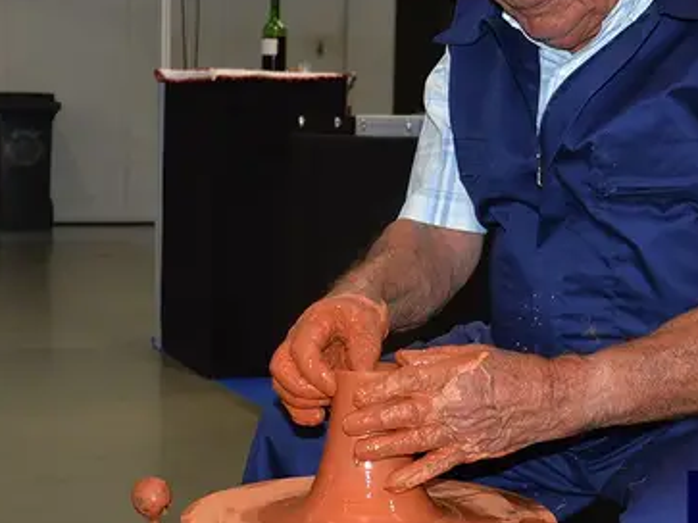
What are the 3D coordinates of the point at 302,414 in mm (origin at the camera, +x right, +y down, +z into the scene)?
(-48, 158, 1414)

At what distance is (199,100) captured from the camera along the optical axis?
462 centimetres

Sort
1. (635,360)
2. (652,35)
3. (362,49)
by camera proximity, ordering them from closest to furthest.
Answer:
(635,360) < (652,35) < (362,49)

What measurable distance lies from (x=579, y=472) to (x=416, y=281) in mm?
356

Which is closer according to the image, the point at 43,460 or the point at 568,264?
the point at 568,264

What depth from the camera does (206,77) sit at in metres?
4.58

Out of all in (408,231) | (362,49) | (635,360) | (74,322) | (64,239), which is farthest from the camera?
(362,49)

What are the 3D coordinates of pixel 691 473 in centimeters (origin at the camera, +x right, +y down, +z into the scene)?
(32, 20, 130)

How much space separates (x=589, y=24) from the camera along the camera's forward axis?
5.23 feet

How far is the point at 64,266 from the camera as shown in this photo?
24.9 ft

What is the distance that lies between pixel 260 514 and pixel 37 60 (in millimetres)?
9340

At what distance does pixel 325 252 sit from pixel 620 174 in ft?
9.49

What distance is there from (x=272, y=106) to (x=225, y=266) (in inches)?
21.9

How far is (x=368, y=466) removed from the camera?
1176 millimetres

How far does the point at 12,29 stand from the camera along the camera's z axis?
10033 millimetres

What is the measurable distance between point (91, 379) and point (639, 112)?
330 cm

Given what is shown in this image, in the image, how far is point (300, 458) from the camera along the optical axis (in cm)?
157

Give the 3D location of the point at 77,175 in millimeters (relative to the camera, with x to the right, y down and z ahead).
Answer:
(-2072, -654, 10302)

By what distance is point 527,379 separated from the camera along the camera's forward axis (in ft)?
4.06

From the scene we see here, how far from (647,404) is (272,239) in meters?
3.24

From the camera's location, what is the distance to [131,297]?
21.2ft

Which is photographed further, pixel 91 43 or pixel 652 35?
pixel 91 43
